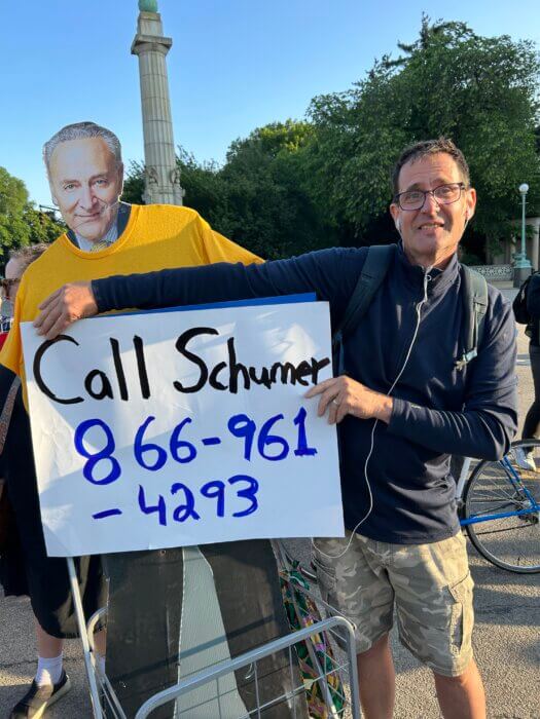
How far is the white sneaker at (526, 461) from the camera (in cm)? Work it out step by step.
Edge pixels: (526, 447), (526, 470)
True size across the view: about 14.4 cm
Size in pixels = 470 - 447 = 23 px
Focal length: about 510 px
Distance = focal length * true size / size in pixels = 510 * 14.4 / 23 = 319.3 cm
